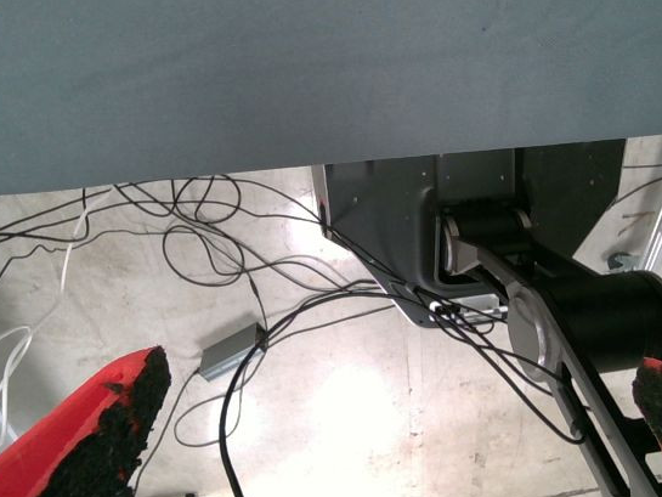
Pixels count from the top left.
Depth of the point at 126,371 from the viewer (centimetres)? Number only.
8.5
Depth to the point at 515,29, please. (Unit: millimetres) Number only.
247
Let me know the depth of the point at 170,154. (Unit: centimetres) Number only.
26.8
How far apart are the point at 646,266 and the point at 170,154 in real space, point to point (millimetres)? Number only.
1499
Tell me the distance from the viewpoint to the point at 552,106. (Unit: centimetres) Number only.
27.0
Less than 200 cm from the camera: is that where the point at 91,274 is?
yes
